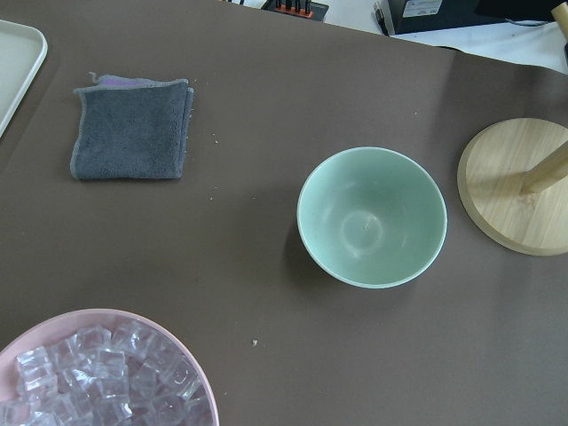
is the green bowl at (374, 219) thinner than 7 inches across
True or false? true
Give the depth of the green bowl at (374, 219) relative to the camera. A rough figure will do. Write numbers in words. seventeen inches
